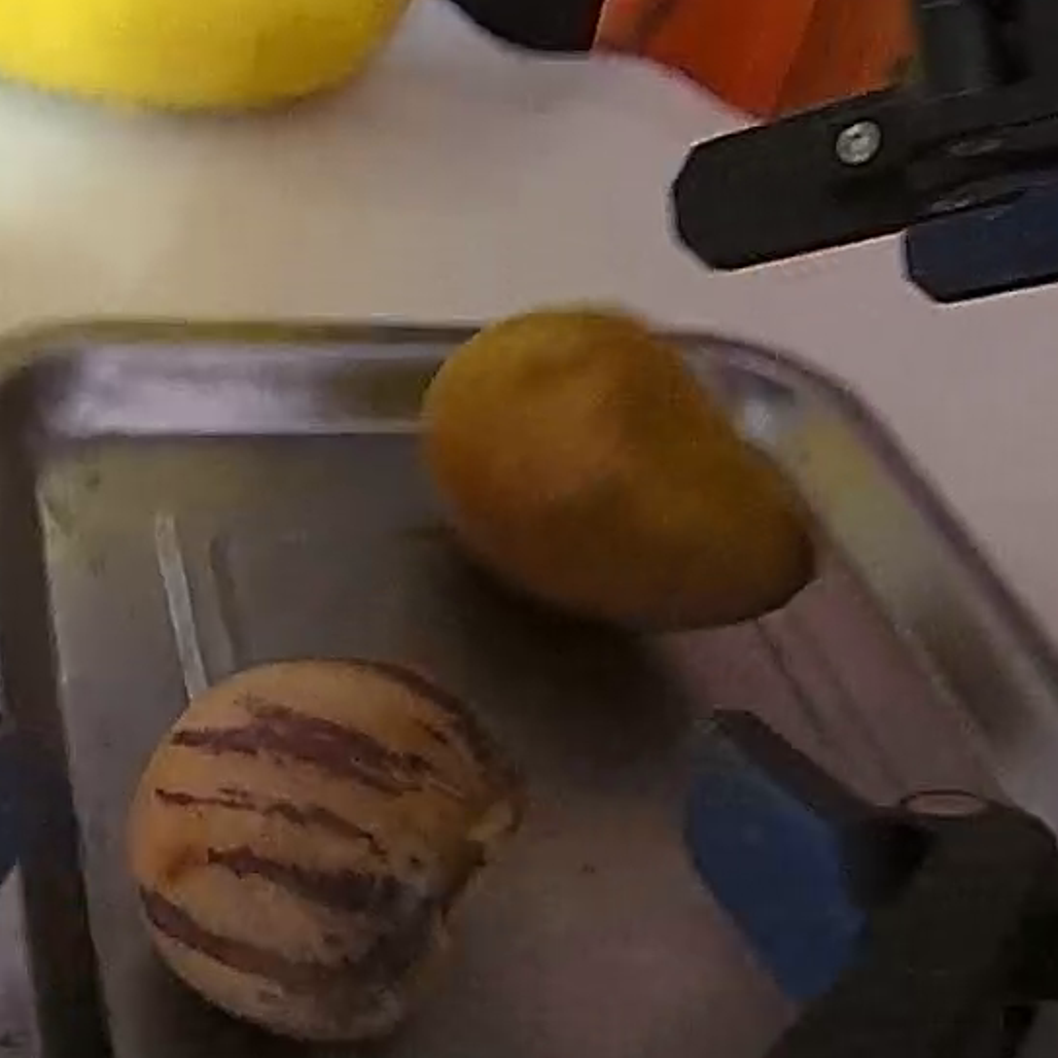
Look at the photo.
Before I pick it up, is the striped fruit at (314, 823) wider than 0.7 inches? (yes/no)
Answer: Yes
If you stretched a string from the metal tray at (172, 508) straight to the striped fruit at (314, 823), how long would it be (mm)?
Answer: 114 millimeters
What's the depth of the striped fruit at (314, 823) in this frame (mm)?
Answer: 159 millimeters
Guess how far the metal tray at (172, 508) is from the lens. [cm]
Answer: 26.7 centimeters
